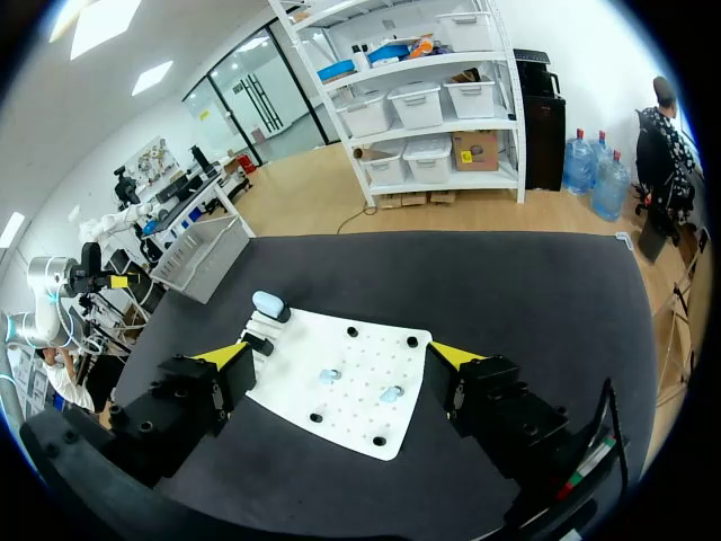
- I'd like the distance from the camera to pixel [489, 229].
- It's 124.4 cm away.
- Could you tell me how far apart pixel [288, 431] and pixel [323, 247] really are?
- They're about 33.0 cm apart.
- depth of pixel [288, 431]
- That's 23.9 cm.
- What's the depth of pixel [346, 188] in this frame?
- 220.2 cm.
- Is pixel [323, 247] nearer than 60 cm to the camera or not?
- Yes.
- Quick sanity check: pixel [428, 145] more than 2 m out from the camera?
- No.
